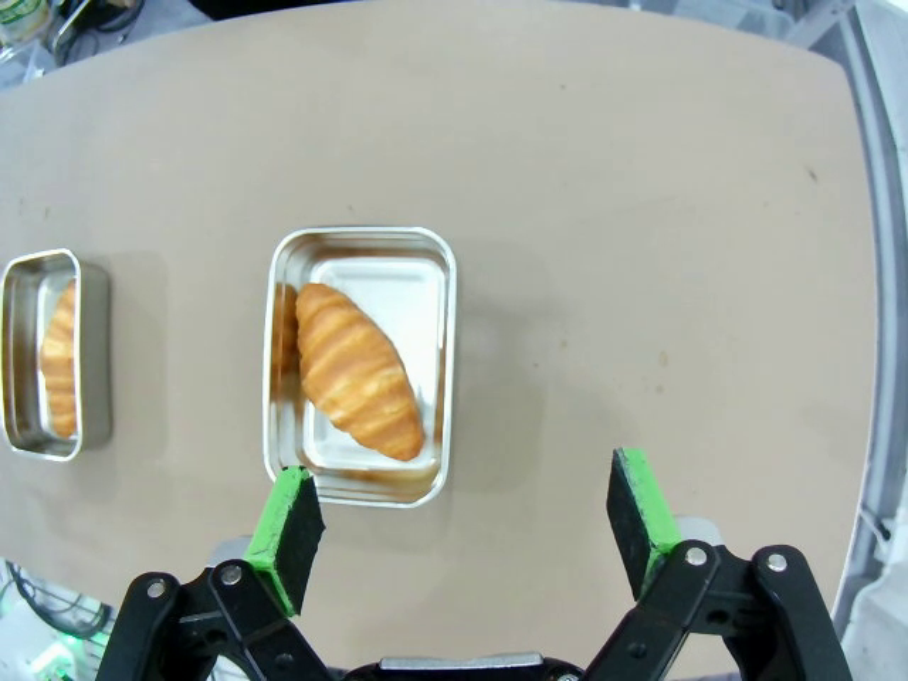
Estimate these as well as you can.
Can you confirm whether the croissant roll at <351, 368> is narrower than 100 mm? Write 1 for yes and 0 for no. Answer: 1
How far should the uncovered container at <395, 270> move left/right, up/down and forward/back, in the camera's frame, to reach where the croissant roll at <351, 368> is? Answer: 26 mm left, then 73 mm down, then 37 mm back
